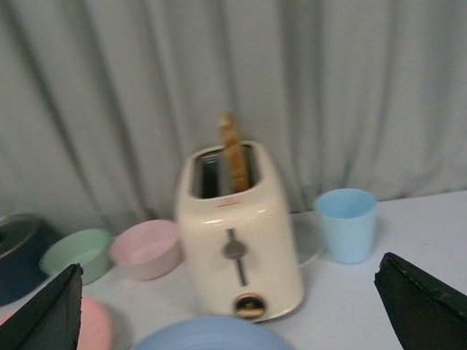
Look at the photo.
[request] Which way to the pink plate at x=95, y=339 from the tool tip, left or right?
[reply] Left.
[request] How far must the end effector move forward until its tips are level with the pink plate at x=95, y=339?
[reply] 0.234 m.
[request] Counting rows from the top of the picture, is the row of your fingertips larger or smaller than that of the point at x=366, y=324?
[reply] Smaller.
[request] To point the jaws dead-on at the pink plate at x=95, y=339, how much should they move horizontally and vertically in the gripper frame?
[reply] 0.128 m left and 0.347 m down.
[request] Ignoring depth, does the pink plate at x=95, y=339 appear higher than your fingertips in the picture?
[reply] No.
